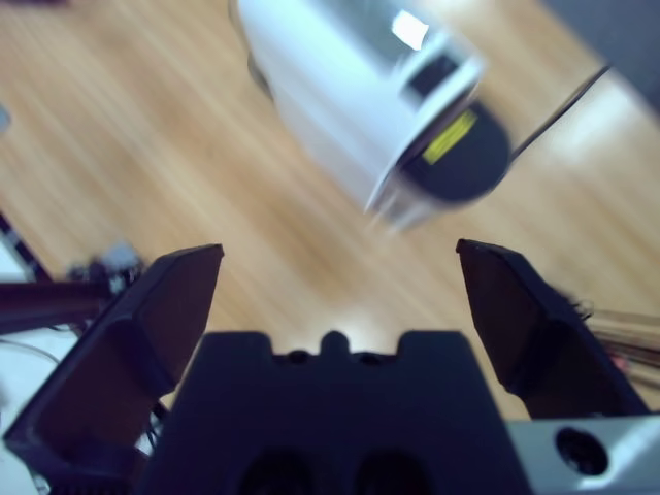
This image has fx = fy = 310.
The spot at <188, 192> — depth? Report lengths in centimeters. 42.1 centimeters
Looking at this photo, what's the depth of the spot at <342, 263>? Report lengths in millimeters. 419 millimeters
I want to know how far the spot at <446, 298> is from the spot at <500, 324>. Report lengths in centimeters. 34.4 centimeters
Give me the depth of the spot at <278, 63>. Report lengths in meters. 0.277 meters
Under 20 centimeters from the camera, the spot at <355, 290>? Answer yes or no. No
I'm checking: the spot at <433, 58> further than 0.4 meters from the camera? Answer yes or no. No
